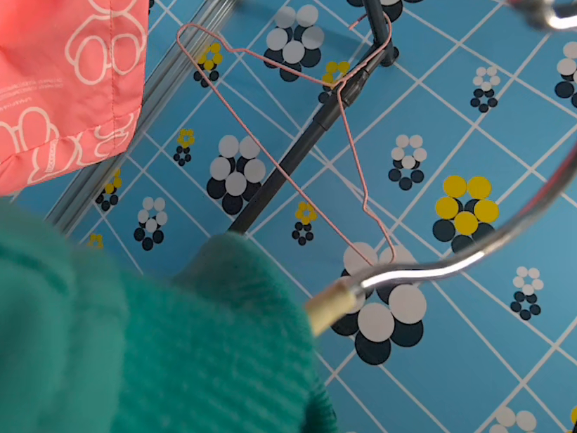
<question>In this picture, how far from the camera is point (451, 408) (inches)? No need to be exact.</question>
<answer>26 inches</answer>
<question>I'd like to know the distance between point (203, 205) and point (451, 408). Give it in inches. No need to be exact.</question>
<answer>17 inches</answer>
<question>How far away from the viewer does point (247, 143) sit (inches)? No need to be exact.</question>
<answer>29 inches</answer>
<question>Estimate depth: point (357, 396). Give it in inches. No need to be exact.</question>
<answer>27 inches</answer>
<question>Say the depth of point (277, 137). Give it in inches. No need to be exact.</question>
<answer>29 inches</answer>
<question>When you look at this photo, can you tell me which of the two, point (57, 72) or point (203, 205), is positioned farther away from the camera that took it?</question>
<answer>point (203, 205)</answer>
